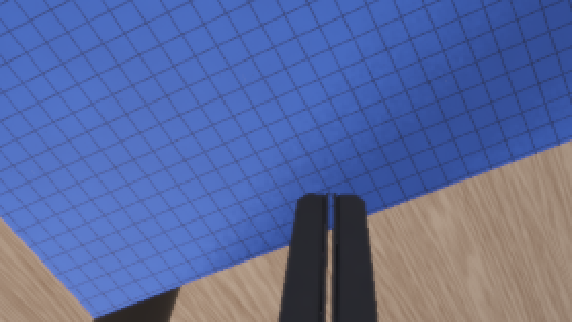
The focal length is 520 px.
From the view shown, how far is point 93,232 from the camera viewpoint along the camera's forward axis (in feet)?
1.338

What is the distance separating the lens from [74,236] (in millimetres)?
411

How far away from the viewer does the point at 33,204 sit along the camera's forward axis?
15.62 inches

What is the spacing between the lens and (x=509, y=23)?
29.3 cm

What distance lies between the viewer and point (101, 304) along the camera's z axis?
449 mm

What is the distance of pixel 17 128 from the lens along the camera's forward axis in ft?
1.188

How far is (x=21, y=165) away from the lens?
0.379 m
